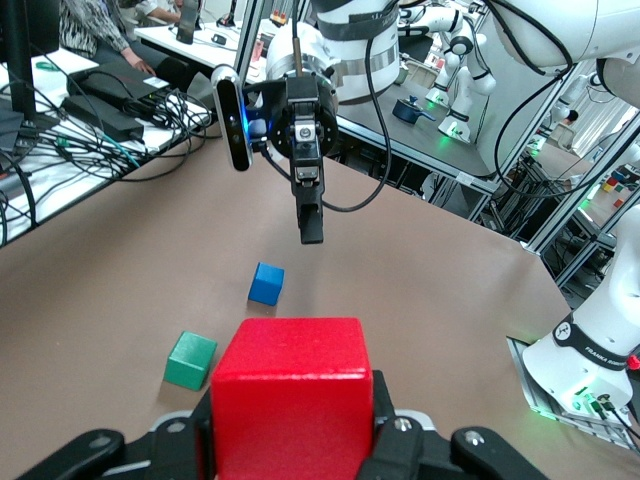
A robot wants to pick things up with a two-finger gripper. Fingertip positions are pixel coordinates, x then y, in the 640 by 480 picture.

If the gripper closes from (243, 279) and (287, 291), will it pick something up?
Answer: Yes

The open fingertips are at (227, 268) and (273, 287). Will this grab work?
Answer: No

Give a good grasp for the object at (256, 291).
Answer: [[247, 280], [283, 291]]

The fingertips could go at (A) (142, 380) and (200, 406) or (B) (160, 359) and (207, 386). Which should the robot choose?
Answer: B

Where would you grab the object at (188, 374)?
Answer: [[164, 355], [215, 372]]

